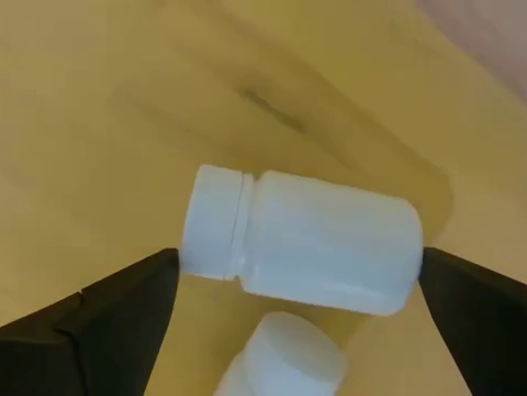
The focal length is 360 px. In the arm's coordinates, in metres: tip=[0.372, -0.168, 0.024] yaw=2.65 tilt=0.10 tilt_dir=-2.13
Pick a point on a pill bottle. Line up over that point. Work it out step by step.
Pill bottle: pixel (304, 239)
Going straight down, the gripper lands at: (300, 260)
Offset right in the image ~ 0.001 m
Offset up in the image ~ 0.009 m
Image right, in the arm's axes = (cos(yaw), sin(yaw)) = (cos(2.65), sin(2.65)) = (-0.882, 0.472)
Image up, in the arm's axes = (-sin(yaw), cos(yaw)) = (-0.472, -0.882)
Move = offset right * image right + offset up * image up = 0.001 * (-0.882, 0.472) + 0.009 * (-0.472, -0.882) = (-0.005, -0.007) m
Target = tip + move = (0.372, -0.168) + (-0.005, -0.007) = (0.367, -0.175) m
Distance to move = sqrt((-0.005)**2 + (-0.007)**2) = 0.009 m
Already lined up (within 0.02 m)? 0.009 < 0.02, so yes
